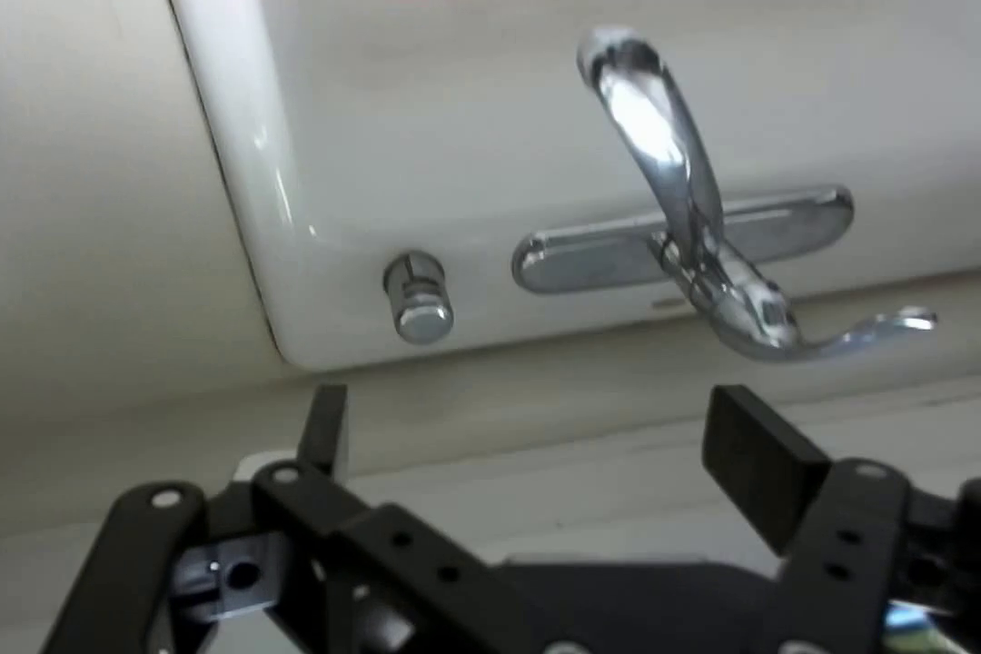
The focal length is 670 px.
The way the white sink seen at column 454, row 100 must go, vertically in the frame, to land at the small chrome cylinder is down.
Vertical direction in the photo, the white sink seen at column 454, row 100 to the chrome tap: down.
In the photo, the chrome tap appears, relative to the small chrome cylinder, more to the right.
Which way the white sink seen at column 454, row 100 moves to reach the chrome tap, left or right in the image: right.
